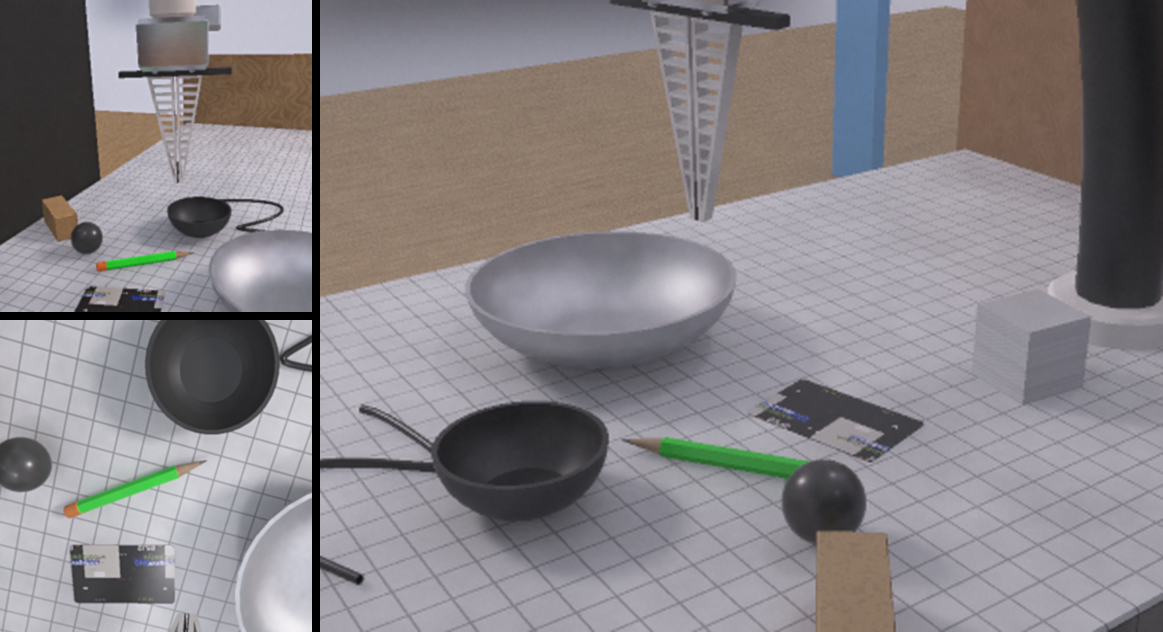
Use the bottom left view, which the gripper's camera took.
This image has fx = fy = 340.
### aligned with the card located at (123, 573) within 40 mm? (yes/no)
No

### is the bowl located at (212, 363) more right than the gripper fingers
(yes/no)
Yes

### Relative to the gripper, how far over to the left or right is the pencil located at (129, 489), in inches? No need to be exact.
2 left

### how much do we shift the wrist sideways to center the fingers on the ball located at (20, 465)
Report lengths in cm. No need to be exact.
11 left

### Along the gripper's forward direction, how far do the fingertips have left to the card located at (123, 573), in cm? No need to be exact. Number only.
12

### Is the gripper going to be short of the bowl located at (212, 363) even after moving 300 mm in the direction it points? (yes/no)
No

